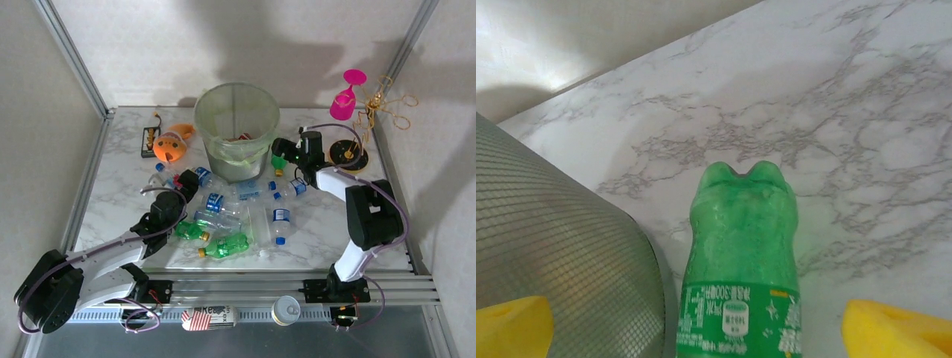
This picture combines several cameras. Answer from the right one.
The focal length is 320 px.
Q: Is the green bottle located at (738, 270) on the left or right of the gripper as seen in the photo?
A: right
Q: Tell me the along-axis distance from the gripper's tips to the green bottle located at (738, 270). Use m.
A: 0.046
